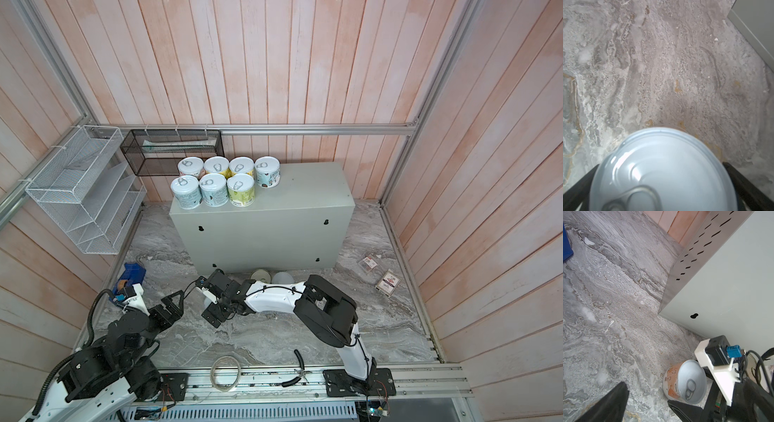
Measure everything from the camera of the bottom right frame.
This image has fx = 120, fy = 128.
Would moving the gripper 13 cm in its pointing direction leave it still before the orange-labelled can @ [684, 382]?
No.

